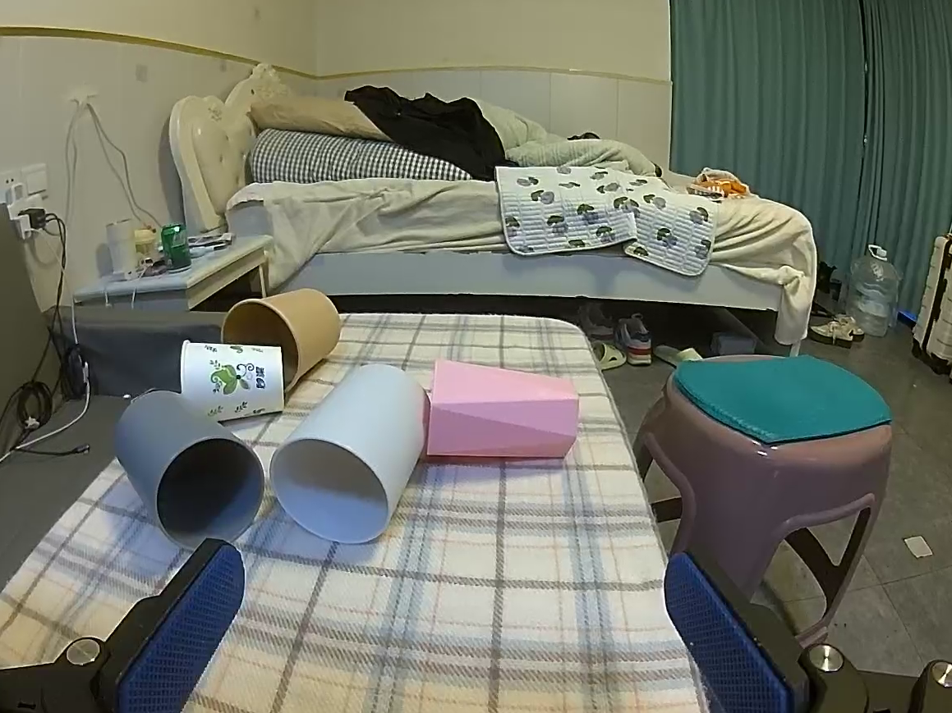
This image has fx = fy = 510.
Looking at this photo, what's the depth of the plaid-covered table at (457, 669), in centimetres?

It's about 20.3 centimetres away.

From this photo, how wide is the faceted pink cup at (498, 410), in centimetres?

About 5.9 centimetres.

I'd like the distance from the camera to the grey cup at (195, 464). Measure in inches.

Approximately 12.5 inches.

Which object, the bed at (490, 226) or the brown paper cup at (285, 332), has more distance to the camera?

I think the bed.

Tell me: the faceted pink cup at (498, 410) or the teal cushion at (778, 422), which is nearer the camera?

The faceted pink cup is the nearer one.

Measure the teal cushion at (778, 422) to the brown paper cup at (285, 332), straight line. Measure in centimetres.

~50.3 centimetres

